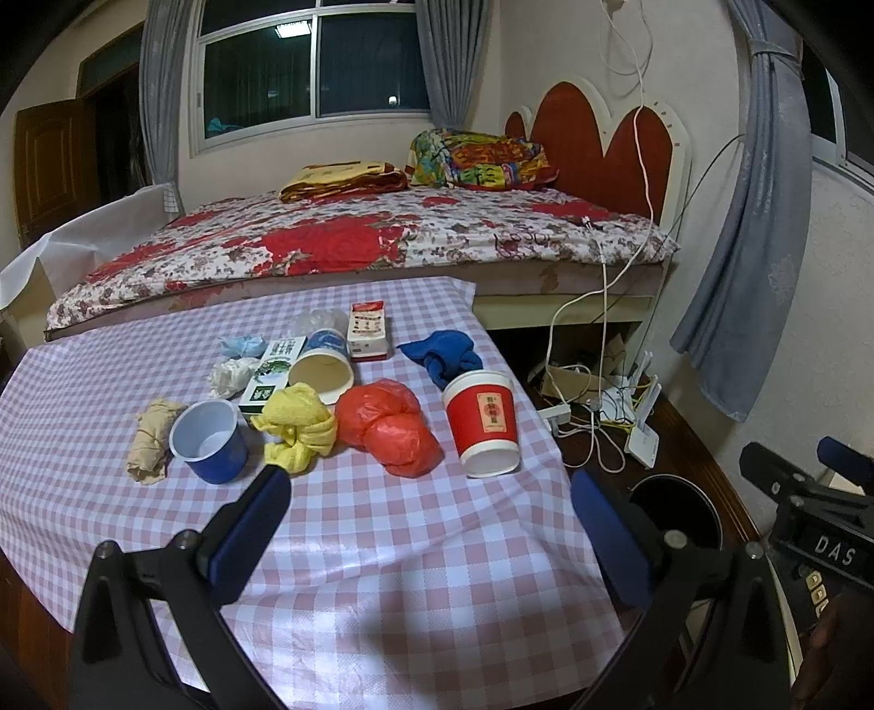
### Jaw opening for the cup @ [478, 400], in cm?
I'd put it at 5.7 cm.

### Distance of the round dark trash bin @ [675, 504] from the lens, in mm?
Around 499 mm.

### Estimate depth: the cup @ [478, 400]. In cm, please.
28.9 cm, roughly.

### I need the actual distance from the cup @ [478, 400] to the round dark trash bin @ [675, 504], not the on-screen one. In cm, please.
Somewhere around 55.9 cm.

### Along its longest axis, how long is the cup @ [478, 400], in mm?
About 98 mm, I think.

